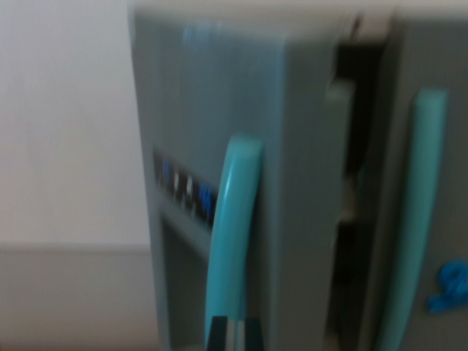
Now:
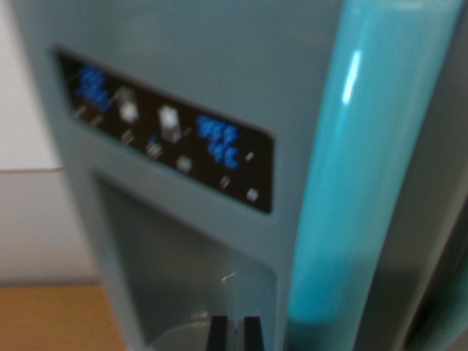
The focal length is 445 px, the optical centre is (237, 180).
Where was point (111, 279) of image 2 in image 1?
[159, 299]
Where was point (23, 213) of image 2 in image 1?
[64, 293]
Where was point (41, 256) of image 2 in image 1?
[70, 334]
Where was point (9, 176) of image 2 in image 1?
[62, 260]
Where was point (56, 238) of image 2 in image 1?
[86, 316]
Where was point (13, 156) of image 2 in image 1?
[69, 243]
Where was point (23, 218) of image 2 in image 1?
[63, 297]
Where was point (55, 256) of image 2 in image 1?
[82, 334]
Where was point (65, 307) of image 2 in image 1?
out of view
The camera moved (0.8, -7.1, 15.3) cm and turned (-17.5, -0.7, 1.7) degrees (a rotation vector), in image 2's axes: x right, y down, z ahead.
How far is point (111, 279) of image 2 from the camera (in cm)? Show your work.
In image 1: (159, 299)
Lens distortion: small
With the camera's turn undone = (159, 299) rotated by (17.5, 0.7, -1.7) degrees = (169, 162)
Disparity in y = 162 − 279 = -117 px
Pixels from centre = 162 − 180 = -18 px
Depth = (focal length × move down − pixels from centre × move ahead) / disparity = (445 × (-7.1) − (-18) × 15.3) / (-117) = (-3159.5 − (-275.4)) / (-117) = -2884.1 / (-117) = 24.7 cm
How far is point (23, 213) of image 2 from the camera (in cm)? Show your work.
In image 1: (64, 293)
Lens distortion: small
With the camera's turn undone = (64, 293) rotated by (17.5, 0.7, -1.7) degrees = (77, 159)
Disparity in x = 77 − 23 = 54 px
Pixels from centre = 77 − 237 = -160 px
Depth = (focal length × move right − pixels from centre × move ahead) / disparity = (445 × 0.8 − (-160) × 15.3) / 54 = (356 − (-2448)) / 54 = 2804 / 54 = 51.9 cm
